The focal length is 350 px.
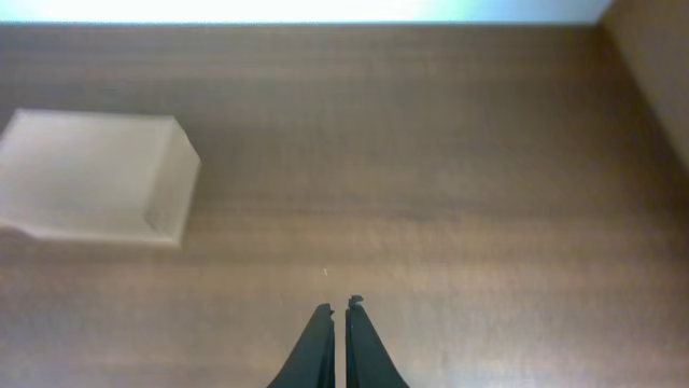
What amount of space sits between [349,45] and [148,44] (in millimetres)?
374

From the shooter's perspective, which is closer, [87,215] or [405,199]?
[87,215]

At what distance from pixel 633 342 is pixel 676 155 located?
1.072 ft

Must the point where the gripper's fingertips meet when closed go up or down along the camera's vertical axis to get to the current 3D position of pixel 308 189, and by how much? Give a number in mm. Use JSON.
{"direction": "up", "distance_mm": 40}

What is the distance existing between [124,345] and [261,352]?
6.33 inches

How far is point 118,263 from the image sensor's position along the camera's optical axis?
17.71 inches

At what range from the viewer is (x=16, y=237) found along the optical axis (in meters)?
0.463

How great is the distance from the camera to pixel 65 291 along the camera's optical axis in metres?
0.432

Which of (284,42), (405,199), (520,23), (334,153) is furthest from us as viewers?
(520,23)

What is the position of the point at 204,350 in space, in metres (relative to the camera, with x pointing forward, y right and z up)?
(0.405, -0.160, -0.184)

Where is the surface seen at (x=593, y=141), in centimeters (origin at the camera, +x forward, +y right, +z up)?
(56.1, 40.9, 8.3)

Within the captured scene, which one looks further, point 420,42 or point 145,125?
point 420,42

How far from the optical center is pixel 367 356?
0.066 metres

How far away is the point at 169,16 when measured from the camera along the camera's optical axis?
662mm

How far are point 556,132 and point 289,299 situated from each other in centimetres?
49.5

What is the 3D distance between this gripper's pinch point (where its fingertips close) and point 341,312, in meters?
0.352

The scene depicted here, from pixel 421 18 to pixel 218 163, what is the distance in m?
0.479

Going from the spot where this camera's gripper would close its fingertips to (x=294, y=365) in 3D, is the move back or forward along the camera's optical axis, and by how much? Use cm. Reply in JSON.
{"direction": "back", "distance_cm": 3.2}

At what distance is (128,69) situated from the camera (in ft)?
2.007

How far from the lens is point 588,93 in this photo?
61.0cm

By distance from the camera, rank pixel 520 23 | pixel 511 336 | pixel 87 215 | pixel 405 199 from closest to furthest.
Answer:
pixel 87 215, pixel 511 336, pixel 405 199, pixel 520 23

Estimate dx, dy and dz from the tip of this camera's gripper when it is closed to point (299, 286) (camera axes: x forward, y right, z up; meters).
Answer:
(0.348, -0.052, -0.083)

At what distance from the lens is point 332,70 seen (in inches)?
24.40

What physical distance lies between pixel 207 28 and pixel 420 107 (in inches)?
17.08

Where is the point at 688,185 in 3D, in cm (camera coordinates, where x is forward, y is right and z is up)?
(52.6, 52.7, 1.0)

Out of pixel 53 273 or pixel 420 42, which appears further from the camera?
pixel 420 42

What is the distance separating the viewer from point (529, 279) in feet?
1.487
